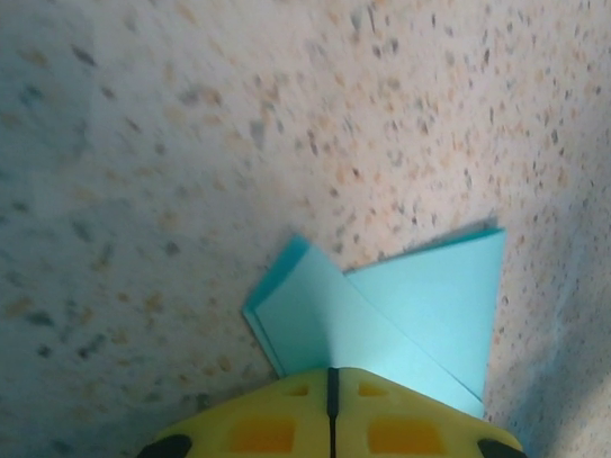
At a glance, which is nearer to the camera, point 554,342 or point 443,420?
point 443,420

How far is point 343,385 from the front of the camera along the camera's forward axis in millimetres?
79

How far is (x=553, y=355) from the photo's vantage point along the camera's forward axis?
0.169 m

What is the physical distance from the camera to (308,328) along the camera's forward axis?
0.285 feet

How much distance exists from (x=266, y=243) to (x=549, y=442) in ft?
0.624

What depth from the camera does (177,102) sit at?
0.063 m

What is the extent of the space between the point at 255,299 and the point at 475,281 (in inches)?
2.75

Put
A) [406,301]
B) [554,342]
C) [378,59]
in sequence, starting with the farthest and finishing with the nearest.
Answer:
[554,342], [406,301], [378,59]

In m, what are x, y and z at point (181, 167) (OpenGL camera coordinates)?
(-0.018, 0.009, -0.065)

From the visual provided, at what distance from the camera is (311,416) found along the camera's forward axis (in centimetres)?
6.9

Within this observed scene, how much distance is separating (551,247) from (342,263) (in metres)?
0.094

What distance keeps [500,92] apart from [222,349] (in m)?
0.088

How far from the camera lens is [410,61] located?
86 millimetres

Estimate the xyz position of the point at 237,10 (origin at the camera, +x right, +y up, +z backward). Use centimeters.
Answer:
(-1.0, 3.2, -6.4)

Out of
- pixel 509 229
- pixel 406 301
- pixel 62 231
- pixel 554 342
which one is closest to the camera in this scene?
pixel 62 231

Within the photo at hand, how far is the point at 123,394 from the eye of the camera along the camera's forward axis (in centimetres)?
6.9

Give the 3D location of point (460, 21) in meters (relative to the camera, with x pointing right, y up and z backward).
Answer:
(0.033, 0.044, -0.092)

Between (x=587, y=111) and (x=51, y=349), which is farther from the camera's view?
(x=587, y=111)

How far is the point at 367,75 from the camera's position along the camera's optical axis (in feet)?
0.265

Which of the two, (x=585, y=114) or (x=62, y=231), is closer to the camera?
(x=62, y=231)

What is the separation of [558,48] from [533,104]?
17mm

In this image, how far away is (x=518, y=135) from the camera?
115mm

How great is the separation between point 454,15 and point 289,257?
0.201 ft
